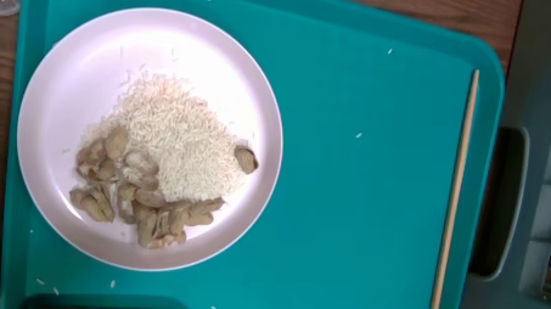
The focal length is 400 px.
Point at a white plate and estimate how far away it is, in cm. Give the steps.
Location: (152, 41)
Edges: (18, 139), (281, 139)
Size in the image = 281 − 18 = 263 px
Actual size ≈ 18.5 cm
Distance from the camera = focal length × actual size / size in the image = 400 × 18.5 / 263 = 28.1 cm
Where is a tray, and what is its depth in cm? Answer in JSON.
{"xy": [330, 264], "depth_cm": 36.0}
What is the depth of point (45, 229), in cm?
28.6
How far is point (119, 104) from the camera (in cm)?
28.1
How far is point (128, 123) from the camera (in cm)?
28.1
